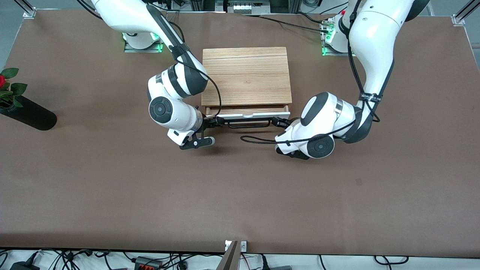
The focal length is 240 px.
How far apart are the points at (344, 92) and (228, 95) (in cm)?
60.3
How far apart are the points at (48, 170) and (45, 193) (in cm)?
9.9
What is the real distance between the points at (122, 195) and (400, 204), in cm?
116.3
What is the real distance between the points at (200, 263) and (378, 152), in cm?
89.2
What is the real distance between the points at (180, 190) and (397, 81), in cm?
115.8
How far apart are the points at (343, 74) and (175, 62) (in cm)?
84.5
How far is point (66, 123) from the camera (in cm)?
114.4
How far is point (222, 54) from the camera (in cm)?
100.5
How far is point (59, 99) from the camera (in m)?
1.187
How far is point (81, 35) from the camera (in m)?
1.297
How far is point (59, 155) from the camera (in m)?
1.092
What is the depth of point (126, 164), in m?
1.078
